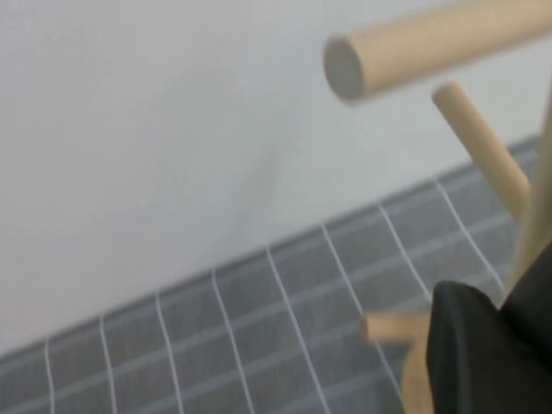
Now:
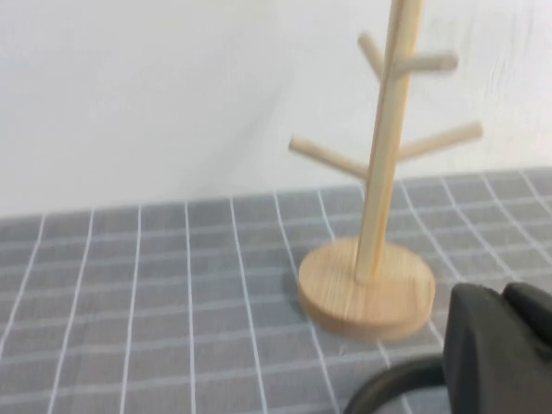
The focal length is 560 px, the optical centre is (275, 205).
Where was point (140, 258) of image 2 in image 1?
[182, 395]
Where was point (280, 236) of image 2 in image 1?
[351, 301]
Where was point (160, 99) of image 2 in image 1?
[133, 181]
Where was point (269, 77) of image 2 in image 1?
[276, 101]
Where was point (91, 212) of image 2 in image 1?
[99, 322]
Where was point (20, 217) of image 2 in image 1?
[19, 352]
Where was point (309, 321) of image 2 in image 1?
out of view
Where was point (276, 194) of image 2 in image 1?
[324, 226]
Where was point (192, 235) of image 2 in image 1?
[237, 331]
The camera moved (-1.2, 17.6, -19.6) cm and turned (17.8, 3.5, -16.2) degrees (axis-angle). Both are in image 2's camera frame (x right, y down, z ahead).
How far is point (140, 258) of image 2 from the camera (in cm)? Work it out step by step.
Match in image 1: (182, 395)
Lens distortion: small
Without the rotation = (182, 395) rotated by (-17.8, -3.5, 16.2) degrees = (41, 574)
Shift in y = 574 - 258 = 316 px
Pixels from centre = 574 - 205 = 369 px
Depth = (focal length × move down - pixels from centre × move ahead) / shift = (560 × 17.6 - 369 × (-19.6)) / 316 = (9856 - (-7232.4)) / 316 = 17088.4 / 316 = 54.1 cm
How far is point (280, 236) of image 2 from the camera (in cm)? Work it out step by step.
Match in image 1: (351, 301)
Lens distortion: small
Without the rotation = (351, 301) rotated by (-17.8, -3.5, 16.2) degrees = (264, 509)
Shift in y = 509 - 236 = 273 px
Pixels from centre = 509 - 205 = 304 px
Depth = (focal length × move down - pixels from centre × move ahead) / shift = (560 × 17.6 - 304 × (-19.6)) / 273 = (9856 - (-5958.4)) / 273 = 15814.4 / 273 = 57.9 cm
